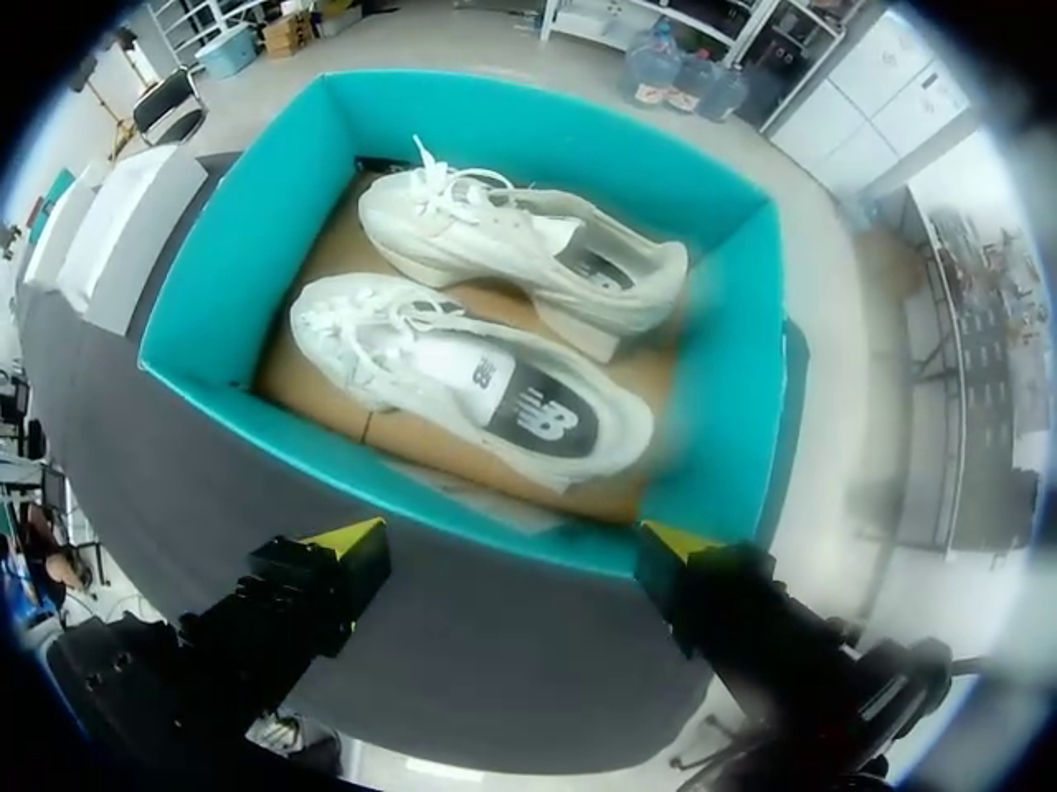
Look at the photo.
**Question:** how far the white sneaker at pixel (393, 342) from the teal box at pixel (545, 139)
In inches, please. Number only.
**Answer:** 7.9

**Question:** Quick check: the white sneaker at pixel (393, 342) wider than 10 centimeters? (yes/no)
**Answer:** No

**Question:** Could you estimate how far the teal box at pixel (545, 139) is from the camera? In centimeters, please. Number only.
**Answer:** 22.4

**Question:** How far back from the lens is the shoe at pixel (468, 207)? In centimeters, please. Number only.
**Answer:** 21.5

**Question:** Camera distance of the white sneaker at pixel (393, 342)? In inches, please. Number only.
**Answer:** 7.9

